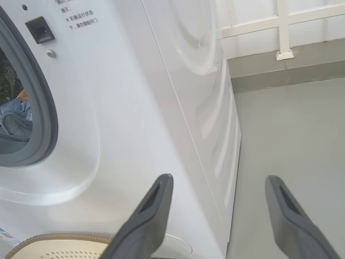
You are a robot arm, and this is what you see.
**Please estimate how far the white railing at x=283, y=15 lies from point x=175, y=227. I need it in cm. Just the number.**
82.1

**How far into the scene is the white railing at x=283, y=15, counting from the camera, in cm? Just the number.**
80.4

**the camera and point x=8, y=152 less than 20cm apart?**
No

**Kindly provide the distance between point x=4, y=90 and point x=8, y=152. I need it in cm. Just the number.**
21.4

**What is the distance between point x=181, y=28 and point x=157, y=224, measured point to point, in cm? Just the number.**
28.9

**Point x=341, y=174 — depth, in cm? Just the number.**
46.4

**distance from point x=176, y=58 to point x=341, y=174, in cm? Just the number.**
45.7

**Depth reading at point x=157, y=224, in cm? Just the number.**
7.4

